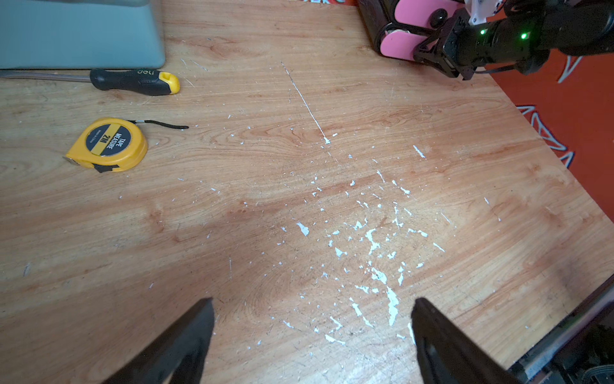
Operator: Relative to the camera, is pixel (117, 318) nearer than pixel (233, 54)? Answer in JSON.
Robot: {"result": true}
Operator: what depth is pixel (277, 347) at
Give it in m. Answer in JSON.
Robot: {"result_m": 0.215}
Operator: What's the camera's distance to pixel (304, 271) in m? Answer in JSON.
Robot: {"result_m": 0.250}
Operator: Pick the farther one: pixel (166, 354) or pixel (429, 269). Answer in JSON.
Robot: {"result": "pixel (429, 269)"}
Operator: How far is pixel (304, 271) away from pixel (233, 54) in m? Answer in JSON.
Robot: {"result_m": 0.352}
